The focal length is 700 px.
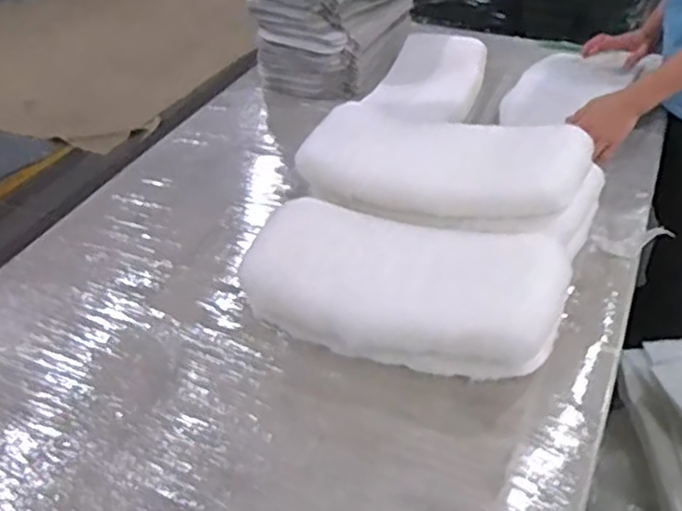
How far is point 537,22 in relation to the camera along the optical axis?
257.1 centimetres

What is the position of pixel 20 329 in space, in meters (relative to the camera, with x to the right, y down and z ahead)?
(-0.522, 0.121, 1.133)

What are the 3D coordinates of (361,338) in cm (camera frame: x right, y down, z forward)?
(2.9, 11.6, 96.6)

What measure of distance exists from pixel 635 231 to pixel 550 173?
259 mm

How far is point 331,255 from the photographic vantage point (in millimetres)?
1023

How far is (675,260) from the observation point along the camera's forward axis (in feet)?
5.21

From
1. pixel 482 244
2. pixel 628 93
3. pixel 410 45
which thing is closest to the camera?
pixel 482 244

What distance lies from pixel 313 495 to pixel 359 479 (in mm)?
59

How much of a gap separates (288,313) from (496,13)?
213.8cm

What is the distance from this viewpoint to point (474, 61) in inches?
66.55

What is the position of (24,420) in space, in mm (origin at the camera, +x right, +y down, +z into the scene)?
(-433, 225, 953)

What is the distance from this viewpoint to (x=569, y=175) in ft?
3.45

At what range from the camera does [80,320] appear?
3.806 feet

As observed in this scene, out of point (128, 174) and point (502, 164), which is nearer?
point (502, 164)

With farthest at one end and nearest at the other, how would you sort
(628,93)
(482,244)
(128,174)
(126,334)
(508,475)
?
(128,174), (628,93), (126,334), (482,244), (508,475)

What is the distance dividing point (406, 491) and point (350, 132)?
1.860ft

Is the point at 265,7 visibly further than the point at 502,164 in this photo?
Yes

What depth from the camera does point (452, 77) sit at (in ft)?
5.35

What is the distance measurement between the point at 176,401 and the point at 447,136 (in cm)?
57.2

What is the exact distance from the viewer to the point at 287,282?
1.03 metres

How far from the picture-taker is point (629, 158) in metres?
1.42

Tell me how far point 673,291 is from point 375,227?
0.89 metres
